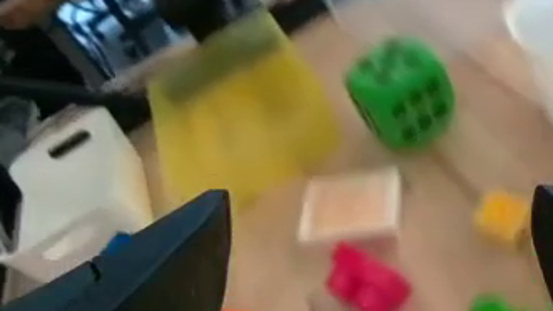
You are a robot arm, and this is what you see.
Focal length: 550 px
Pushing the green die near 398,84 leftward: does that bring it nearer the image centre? yes
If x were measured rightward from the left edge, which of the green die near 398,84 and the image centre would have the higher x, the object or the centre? the object
